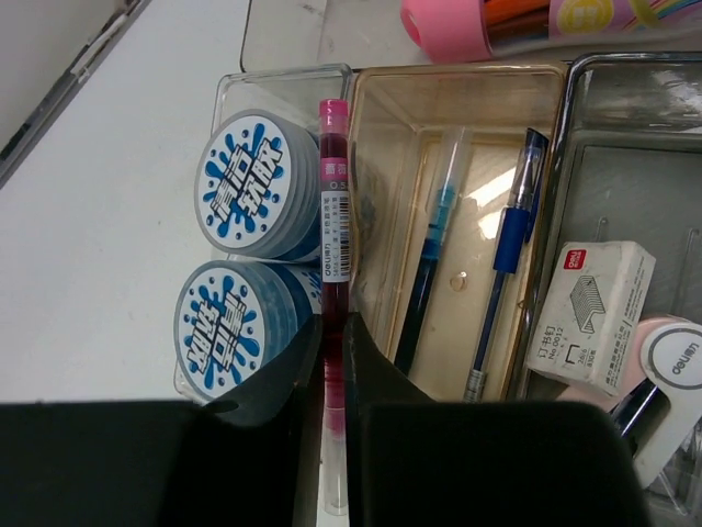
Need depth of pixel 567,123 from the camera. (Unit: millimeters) It's about 135 mm away.
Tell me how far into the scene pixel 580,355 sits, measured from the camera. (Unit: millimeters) Pixel 580,355 sits about 152 mm away.
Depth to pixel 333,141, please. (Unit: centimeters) Estimated at 12.0 cm.
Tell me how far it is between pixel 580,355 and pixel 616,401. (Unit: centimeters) The distance is about 2.8 cm.
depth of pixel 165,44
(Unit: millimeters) Close to 336 mm.
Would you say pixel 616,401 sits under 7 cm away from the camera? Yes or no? No
